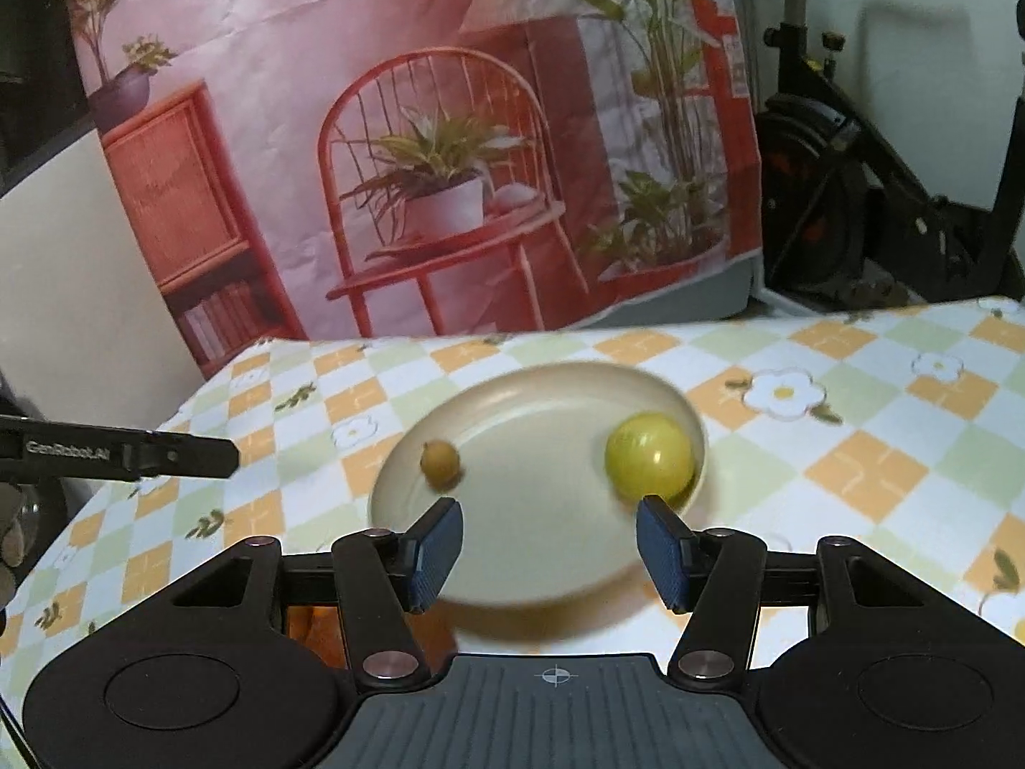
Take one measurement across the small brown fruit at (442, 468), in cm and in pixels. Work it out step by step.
Real size ≈ 3.4 cm
Endpoints: (430, 441), (451, 489)
Apparent size = √((451 - 430)² + (489 - 441)²) = 52 px
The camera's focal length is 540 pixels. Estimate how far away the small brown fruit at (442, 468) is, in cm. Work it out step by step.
Distance = focal length × real size / apparent size = 540 × 3.4 / 52 = 35.3 cm
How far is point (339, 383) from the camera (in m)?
0.50
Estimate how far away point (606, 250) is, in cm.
106.0
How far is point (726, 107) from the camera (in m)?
1.01
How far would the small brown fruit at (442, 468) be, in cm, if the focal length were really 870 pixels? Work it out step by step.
Distance = focal length × real size / apparent size = 870 × 3.4 / 52 = 56.9 cm
